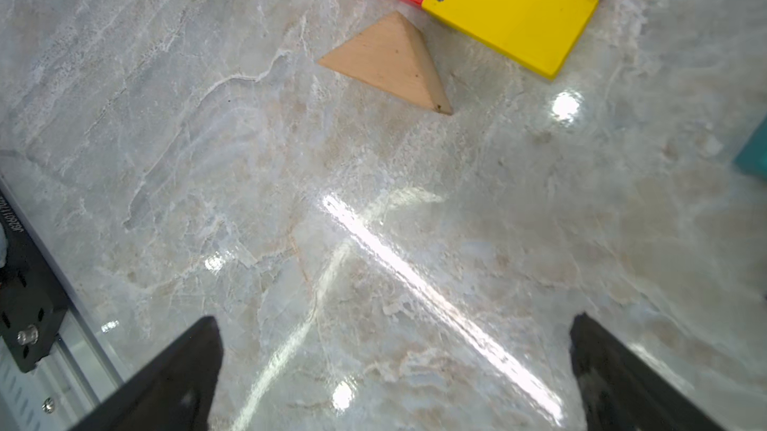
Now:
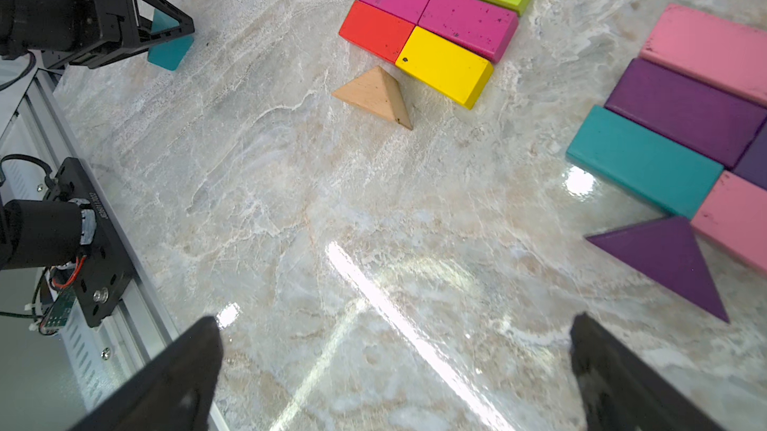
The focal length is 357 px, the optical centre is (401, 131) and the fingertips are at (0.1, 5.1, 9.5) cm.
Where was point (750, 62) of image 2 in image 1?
out of view
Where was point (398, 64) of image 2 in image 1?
[426, 5]
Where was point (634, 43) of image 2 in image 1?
out of view
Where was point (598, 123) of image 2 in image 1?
out of view
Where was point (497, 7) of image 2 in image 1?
out of view
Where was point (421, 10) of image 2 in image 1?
out of view
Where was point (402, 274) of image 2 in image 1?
[448, 333]
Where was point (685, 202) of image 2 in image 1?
out of view
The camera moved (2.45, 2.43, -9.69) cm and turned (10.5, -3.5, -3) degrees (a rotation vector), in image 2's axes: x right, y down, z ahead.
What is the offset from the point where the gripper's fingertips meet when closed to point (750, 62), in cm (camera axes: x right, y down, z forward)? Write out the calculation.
Match in image 1: out of view, so can't triangulate
Estimated depth ≈ 16.9 cm
Right of the camera ≈ 16.6 cm
Down from the camera ≈ -3.1 cm
Offset = (right, down, depth) − fingertips = (16.6, -3.1, 16.9) − (0.1, 5.1, 9.5) = (16.5, -8.2, 7.4) cm
Is that point where the fingertips would close? no
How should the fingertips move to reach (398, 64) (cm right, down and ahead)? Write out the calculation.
Match in image 1: (426, 5)
Lens distortion: small
Without the rotation = (426, 5) rotated by (-10.5, 3.5, 3) degrees = (451, 76)
Shift in x = 451 − 398 = 53 px
Pixels from centre = 451 − 401 = 50 px
Depth = (focal length × move right − pixels from centre × move ahead) ÷ shift = (357 × 2.45 − 50 × (-9.69)) ÷ 53 = (874.65 − (-484.5)) ÷ 53 = 1359.15 ÷ 53 = 25.6 cm
Right of the camera ≈ -0.2 cm
Down from the camera ≈ -4.5 cm
Offset = (right, down, depth) − fingertips = (-0.2, -4.5, 25.6) − (0.1, 5.1, 9.5) = (-0.3, -9.6, 16.1) cm
Is that point where the fingertips would close? no
